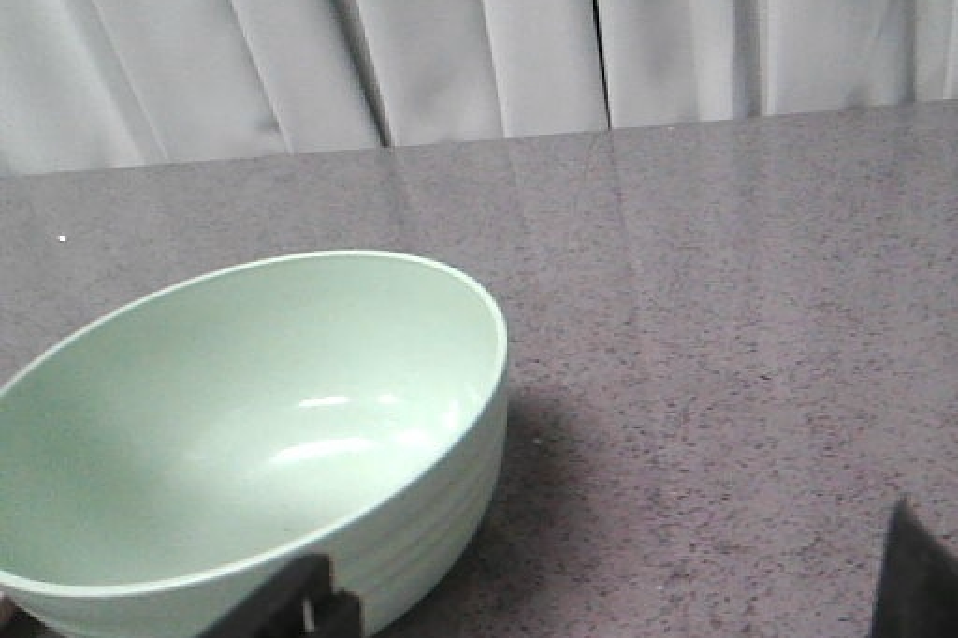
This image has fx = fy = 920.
Query: left or right to line up w/ the bowl at column 272, row 410?
Result: left
Query: What depth would a depth sensor at the camera report for the bowl at column 272, row 410 in cm? Number only.
Result: 43.0
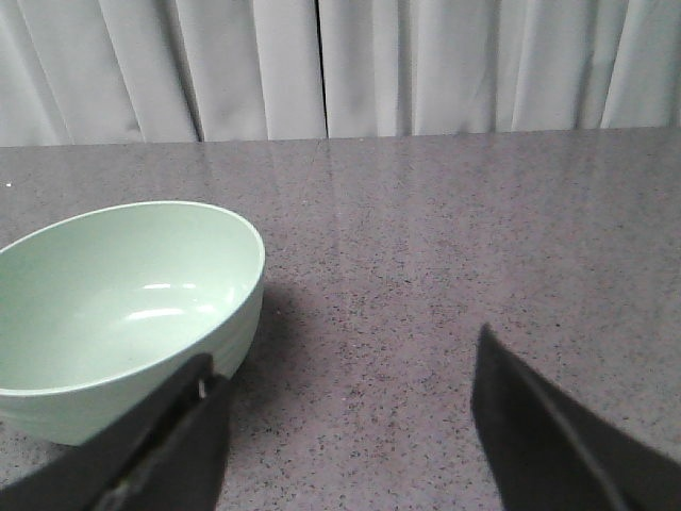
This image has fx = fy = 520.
Query: left or right to line up w/ the bowl at column 114, row 293?
Result: left
Query: What depth would a depth sensor at the camera report for the bowl at column 114, row 293 in cm? Number only.
Result: 42.5
